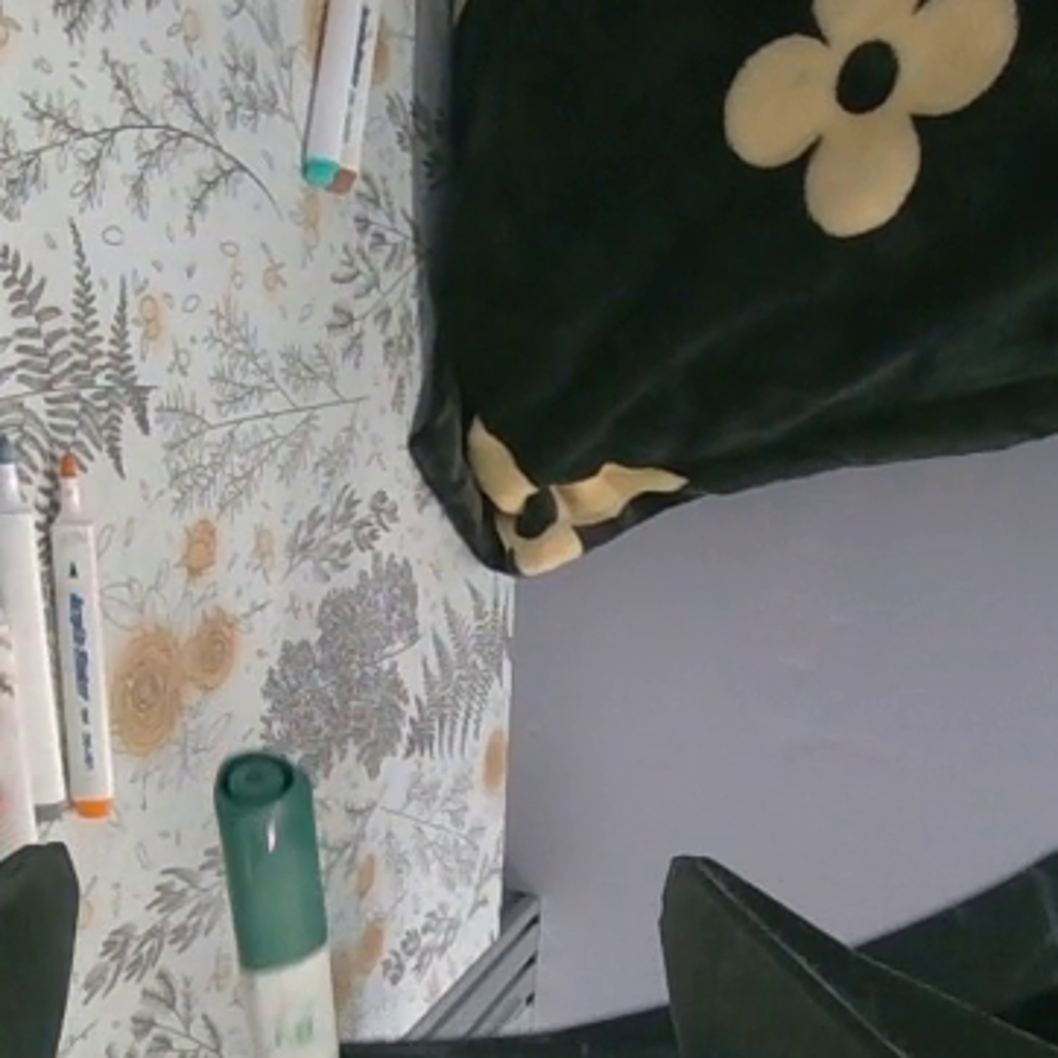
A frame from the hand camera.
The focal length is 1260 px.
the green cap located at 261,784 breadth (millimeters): 12
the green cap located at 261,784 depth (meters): 0.156
